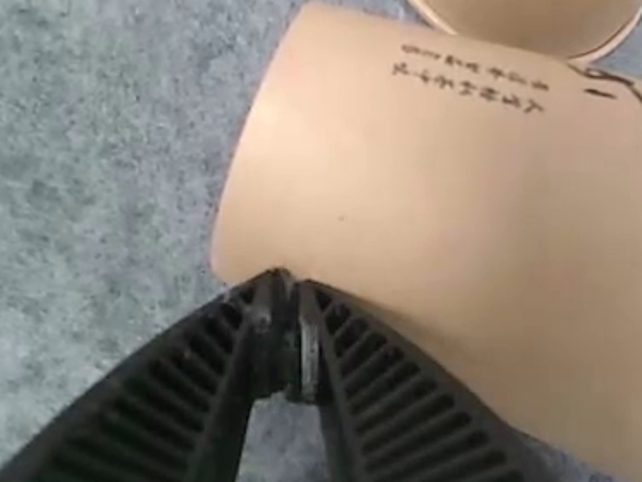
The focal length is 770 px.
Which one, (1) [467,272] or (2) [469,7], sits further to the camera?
(2) [469,7]

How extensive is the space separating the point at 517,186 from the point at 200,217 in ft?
0.229

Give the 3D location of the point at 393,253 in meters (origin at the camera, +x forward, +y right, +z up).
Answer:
(0.121, 0.011, -0.002)

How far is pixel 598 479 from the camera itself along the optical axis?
0.164 m

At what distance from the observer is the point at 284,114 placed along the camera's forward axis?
12.4cm

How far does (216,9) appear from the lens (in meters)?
0.169

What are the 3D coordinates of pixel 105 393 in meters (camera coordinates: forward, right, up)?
(0.097, -0.026, -0.018)

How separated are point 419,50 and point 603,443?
68 mm

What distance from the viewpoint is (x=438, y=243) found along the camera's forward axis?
4.67 inches

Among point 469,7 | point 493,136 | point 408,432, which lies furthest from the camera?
point 469,7

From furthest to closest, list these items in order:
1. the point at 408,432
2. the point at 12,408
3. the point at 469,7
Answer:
the point at 469,7 → the point at 12,408 → the point at 408,432

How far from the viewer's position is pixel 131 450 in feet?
0.304

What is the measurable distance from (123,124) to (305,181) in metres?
0.055

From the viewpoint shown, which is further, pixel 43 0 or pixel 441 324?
pixel 43 0

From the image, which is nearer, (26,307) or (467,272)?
(467,272)

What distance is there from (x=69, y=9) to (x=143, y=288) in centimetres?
6.2

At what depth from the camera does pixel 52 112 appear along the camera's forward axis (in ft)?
0.518

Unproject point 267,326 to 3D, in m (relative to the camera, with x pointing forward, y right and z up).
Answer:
(0.117, -0.008, -0.013)

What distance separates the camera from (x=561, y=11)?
6.23 inches

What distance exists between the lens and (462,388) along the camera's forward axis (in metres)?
0.100

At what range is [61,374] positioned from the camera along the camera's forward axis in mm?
149

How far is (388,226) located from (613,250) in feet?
0.109

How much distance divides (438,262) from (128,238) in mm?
67
